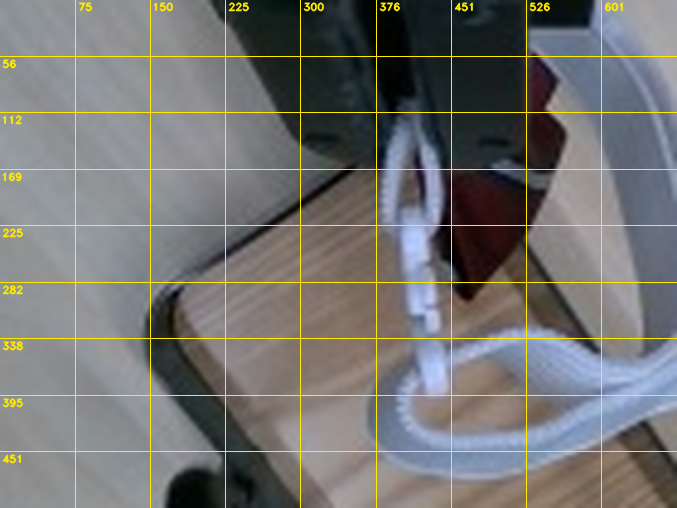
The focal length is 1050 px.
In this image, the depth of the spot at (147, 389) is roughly 31.6 cm.
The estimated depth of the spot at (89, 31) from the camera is 29.7 cm.
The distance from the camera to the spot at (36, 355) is 31.7 cm.
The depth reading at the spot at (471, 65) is 8.8 cm.
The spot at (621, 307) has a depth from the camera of 30.0 cm.
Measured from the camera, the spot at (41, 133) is 30.3 cm away.
